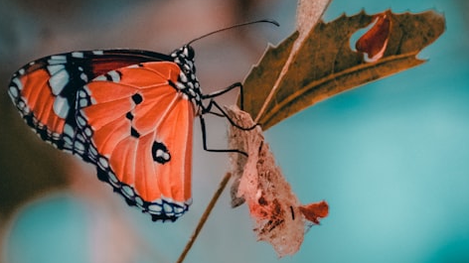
Prompt: In terms of distance from the camera, by what margin does the butterfly @ (123, 118) exceed the spot at pixel (303, 38)? Reply in plain English.
Response: About 86 millimetres.

Prompt: In terms of distance from the camera, by what margin does the spot at pixel (91, 115) exceed the shriveled leaf fragment @ (336, 61)? Reply in plain English.
Response: About 81 millimetres.

Prompt: How far into the scene is the spot at pixel (144, 96), counting from the camera? Reply in plain English.
Response: 289 millimetres from the camera.

Prompt: Along the viewing direction, how far away is the spot at pixel (187, 113)? Reply in plain English.
Response: About 275 millimetres from the camera.

Prompt: Checking: how far is the shriveled leaf fragment @ (336, 61) from the butterfly @ (123, 118)? Reply in plain English.
Response: approx 92 millimetres

Prompt: How far apart, point to point, are the spot at pixel (187, 113) and the spot at pixel (144, 96)? Reply in plain English.
Response: Around 19 millimetres, point to point.

